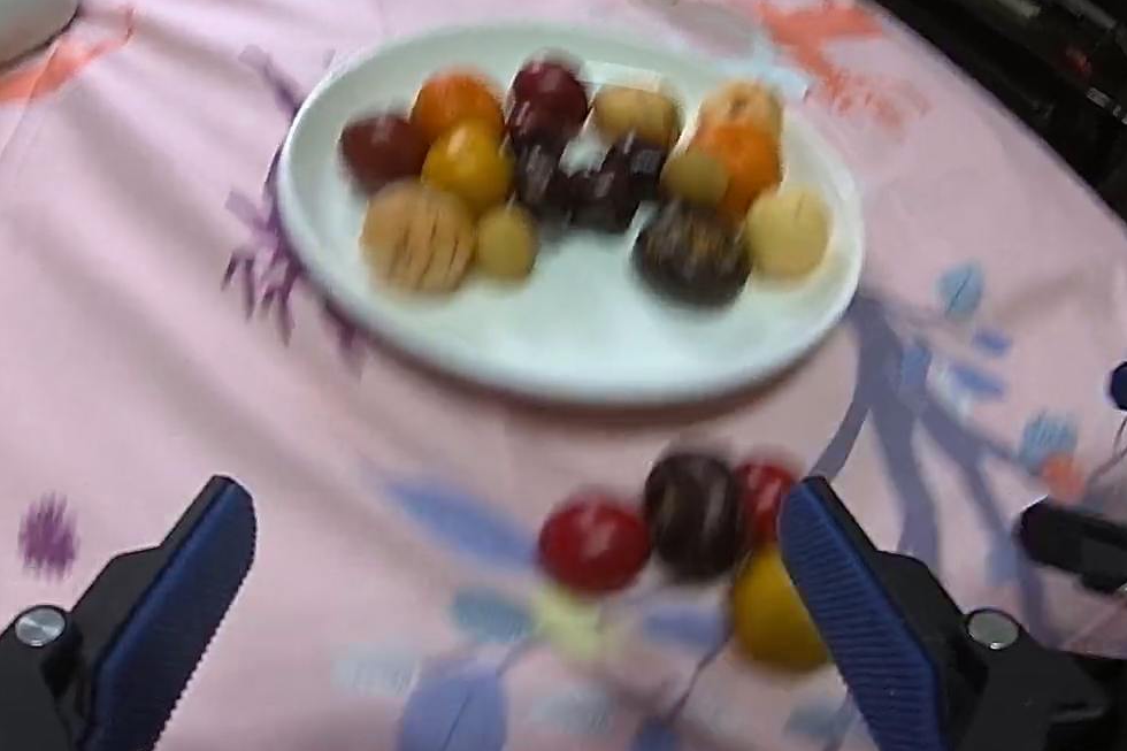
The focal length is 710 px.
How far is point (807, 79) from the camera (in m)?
0.426
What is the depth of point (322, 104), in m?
0.309
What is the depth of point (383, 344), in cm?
24.6
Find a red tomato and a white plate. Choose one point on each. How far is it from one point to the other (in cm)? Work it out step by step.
Red tomato: pixel (593, 544), depth ≈ 18.8 cm
White plate: pixel (581, 331), depth ≈ 26.4 cm
Gap across the image ≈ 5.5 cm
Depth gap = 26.4 − 18.8 = 7.6 cm
Straight-line distance = √(gap across the image² + depth gap²) = √(5.5² + 7.6²) = 9.4 cm
